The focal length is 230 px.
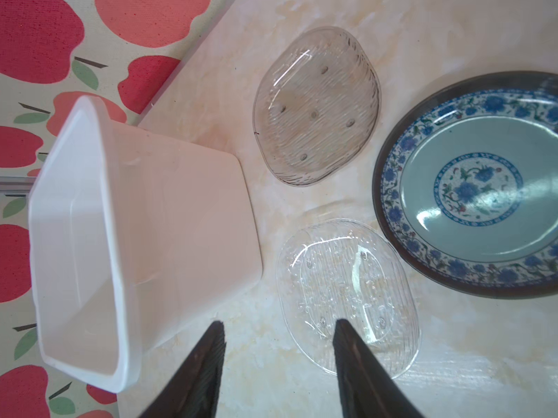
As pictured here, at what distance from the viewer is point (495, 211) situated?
0.181m

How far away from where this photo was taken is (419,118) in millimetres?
200

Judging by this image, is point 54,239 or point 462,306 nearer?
point 462,306

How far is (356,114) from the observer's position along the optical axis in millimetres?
241

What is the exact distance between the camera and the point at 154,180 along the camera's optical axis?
0.700 feet

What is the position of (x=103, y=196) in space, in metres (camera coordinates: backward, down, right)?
(-0.170, -0.009, -0.130)

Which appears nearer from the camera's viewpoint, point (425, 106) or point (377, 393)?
point (377, 393)

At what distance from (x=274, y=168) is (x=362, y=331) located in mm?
200

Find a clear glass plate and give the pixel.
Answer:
(346, 289)

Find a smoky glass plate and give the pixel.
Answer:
(316, 109)

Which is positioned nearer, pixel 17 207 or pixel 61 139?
pixel 61 139

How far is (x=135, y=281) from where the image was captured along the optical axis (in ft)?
0.573

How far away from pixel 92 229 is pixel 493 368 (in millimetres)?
554

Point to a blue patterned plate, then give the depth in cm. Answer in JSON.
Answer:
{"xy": [495, 185], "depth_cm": 18.1}

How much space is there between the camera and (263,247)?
1.052 feet

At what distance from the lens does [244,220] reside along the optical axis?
309 millimetres

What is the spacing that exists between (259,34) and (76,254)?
43.8 centimetres

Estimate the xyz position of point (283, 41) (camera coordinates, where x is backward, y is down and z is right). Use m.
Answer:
(-0.291, -0.197, 0.005)

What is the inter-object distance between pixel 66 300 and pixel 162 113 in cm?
34.4

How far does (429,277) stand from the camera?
0.198 meters
